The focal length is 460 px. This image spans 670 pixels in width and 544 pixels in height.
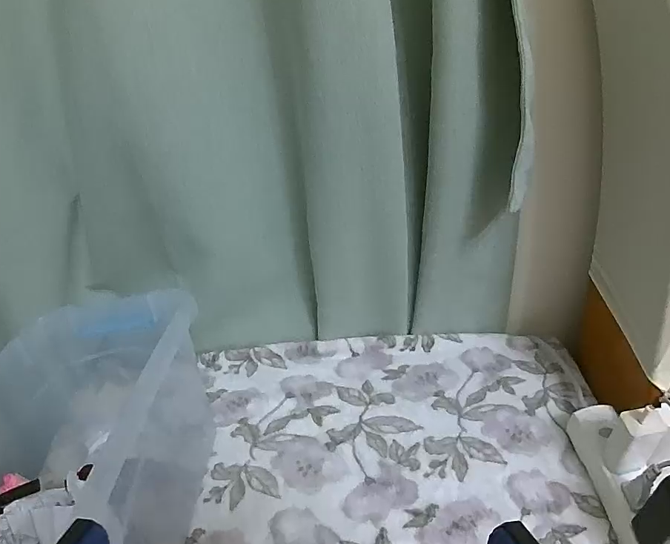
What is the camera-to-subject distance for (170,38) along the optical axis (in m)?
0.378

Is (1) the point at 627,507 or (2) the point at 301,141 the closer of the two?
(1) the point at 627,507

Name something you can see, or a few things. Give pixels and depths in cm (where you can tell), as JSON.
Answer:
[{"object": "bin", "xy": [138, 386]}, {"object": "white headboard-like panel", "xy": [642, 164], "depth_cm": 33.8}]

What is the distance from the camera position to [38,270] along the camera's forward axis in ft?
1.503

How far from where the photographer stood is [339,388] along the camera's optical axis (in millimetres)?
493

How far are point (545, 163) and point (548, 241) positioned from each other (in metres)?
0.095

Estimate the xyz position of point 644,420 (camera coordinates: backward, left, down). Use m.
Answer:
(-0.297, -0.258, 0.101)

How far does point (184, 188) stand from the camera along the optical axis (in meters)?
0.447

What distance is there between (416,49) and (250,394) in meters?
0.411

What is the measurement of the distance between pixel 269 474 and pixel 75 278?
0.354 meters

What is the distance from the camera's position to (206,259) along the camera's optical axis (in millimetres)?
493

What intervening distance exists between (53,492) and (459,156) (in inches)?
17.32

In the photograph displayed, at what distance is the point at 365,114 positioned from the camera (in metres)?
0.401

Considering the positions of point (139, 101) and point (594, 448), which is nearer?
point (594, 448)

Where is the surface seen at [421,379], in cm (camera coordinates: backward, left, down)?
(-49.6, -9.8, 11.7)

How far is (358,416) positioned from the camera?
1.491 feet

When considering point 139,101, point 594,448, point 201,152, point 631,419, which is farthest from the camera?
point 201,152

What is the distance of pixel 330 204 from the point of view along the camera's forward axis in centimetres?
45.4
